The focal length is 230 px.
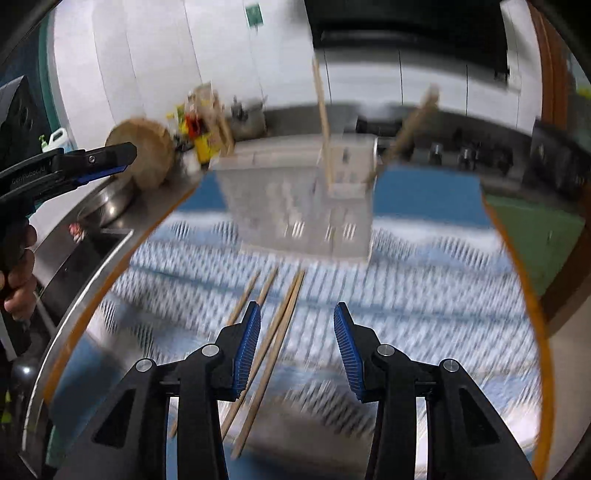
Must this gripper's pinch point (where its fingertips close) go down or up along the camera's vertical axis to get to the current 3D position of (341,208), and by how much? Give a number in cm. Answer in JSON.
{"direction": "up", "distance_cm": 8.2}

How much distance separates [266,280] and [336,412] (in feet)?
0.592

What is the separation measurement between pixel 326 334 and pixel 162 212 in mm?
553

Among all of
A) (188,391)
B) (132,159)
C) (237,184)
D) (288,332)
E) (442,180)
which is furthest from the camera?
(442,180)

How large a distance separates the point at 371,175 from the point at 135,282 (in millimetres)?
402

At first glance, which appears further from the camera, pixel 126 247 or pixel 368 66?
pixel 368 66

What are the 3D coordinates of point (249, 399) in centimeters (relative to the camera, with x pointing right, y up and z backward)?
(-4.4, -14.3, -18.4)

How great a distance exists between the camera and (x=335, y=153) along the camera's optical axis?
0.809ft

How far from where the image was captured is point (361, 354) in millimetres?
78

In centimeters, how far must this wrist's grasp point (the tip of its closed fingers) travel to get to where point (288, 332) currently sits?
11.7

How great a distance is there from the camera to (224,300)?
28.0 cm

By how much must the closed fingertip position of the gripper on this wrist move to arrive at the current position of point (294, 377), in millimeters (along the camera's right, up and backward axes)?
(-1, -86, -68)

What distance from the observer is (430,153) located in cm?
56.1

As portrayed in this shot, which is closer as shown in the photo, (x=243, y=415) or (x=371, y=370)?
(x=371, y=370)

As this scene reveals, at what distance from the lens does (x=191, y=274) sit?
318 millimetres

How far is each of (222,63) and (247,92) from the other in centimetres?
22.7

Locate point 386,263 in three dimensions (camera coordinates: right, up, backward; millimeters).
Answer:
(117, -15, -273)

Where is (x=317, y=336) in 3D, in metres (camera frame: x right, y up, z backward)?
(0.023, -0.089, -0.225)

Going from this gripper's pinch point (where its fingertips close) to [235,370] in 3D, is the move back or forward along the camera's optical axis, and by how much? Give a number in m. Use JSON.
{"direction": "back", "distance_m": 0.058}

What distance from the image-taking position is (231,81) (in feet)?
2.850

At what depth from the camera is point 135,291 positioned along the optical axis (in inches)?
12.48

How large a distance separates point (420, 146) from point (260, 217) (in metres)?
0.685

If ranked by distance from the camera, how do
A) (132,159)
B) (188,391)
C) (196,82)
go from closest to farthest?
(188,391) < (132,159) < (196,82)

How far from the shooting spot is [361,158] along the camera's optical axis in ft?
0.777

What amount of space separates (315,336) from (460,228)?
28.2 cm

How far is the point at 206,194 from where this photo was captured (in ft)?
1.704

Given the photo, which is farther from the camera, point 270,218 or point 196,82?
point 196,82
